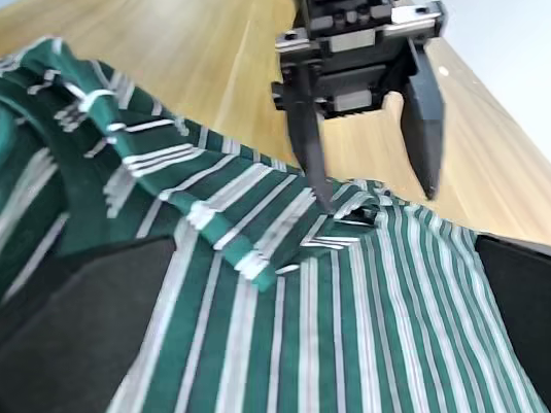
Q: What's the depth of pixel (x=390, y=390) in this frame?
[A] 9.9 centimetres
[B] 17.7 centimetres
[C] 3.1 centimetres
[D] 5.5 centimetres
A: B
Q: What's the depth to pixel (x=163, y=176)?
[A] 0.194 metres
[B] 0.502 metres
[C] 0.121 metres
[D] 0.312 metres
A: A
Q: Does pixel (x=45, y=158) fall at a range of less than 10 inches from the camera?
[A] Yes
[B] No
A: A
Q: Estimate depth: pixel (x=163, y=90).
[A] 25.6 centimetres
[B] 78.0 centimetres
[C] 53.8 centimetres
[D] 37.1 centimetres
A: A
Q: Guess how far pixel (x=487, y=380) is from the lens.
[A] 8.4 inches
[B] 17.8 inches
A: A
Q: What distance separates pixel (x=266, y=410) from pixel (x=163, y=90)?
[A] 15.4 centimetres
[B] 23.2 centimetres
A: B
